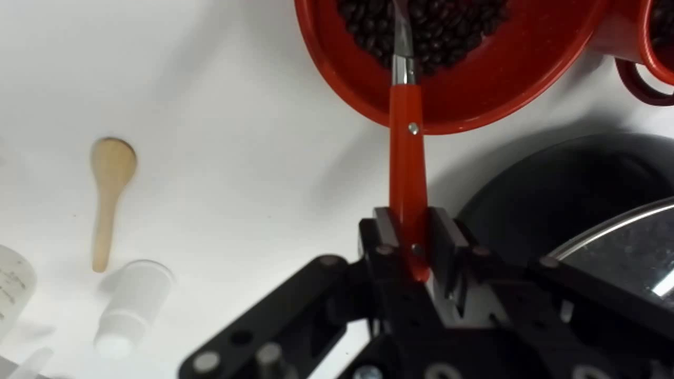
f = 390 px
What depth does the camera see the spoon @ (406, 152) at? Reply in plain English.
Its depth is about 159 millimetres.
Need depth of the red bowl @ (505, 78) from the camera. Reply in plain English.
225 millimetres from the camera.
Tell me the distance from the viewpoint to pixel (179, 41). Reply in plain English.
Close to 247 millimetres.
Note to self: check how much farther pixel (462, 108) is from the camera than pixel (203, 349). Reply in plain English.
142 millimetres more distance.
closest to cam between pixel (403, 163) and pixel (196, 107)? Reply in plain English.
The nearer one is pixel (403, 163).
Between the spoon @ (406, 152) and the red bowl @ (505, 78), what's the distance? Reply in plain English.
Around 108 millimetres.
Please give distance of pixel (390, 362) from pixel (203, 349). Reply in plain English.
About 41 millimetres apart.
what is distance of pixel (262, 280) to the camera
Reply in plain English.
It's roughly 349 millimetres from the lens.
